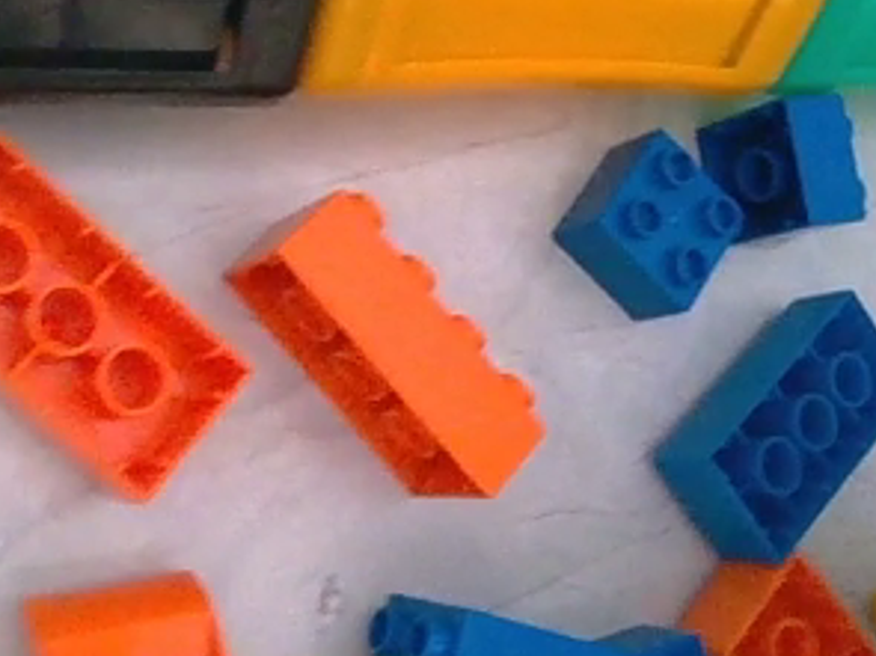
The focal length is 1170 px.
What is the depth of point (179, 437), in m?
0.21
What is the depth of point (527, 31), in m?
0.23
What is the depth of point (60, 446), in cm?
22.1
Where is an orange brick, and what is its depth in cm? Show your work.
Pixel: (345, 304)
Edges: (286, 225), (503, 480)
Span in pixels = √((503 - 286)² + (480 - 225)²) = 335 px
Actual span ≈ 6.4 cm
Distance from the camera = focal length × actual span / span in pixels = 1170 × 6.4 / 335 = 22.4 cm
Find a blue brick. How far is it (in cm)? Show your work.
Pixel: (755, 461)
Edges: (727, 372), (846, 476)
Span in pixels = √((846 - 727)² + (476 - 372)²) = 158 px
Actual span ≈ 3.6 cm
Distance from the camera = focal length × actual span / span in pixels = 1170 × 3.6 / 158 = 26.7 cm
